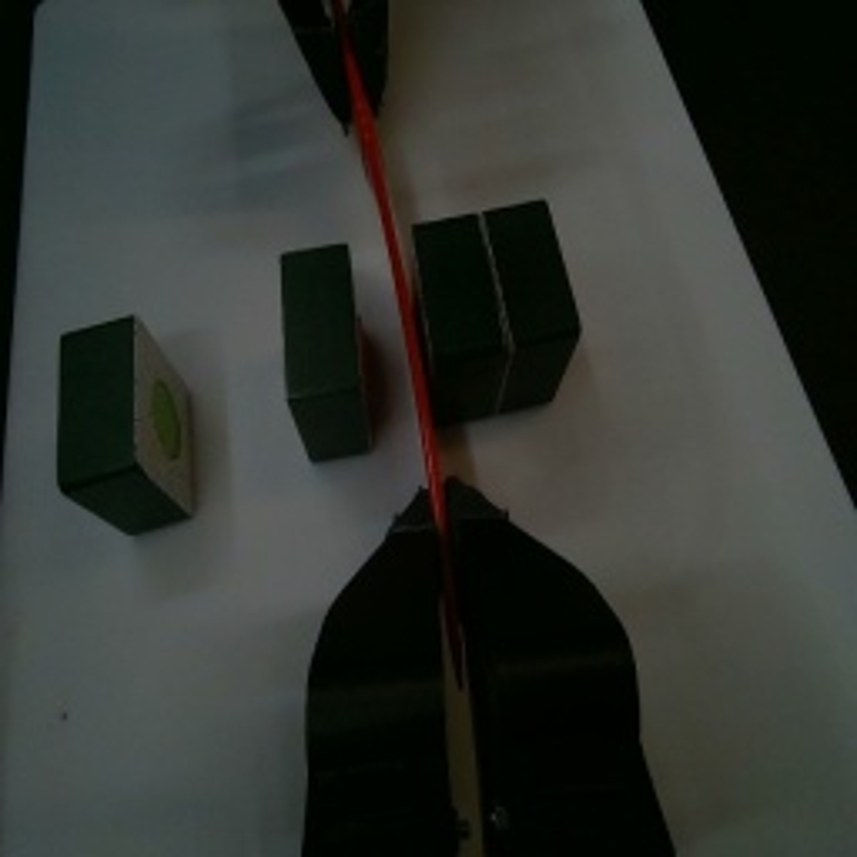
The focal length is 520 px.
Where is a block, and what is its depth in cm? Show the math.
Pixel: (122, 436)
Endpoints: (58, 426), (189, 426)
Size in pixels = 189 - 58 = 131 px
Real size ≈ 3.8 cm
Depth = focal length · real size / size in pixels = 520 · 3.8 / 131 = 15.1 cm
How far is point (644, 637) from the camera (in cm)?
15.6
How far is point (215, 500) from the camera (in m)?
0.172
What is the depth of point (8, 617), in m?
0.162
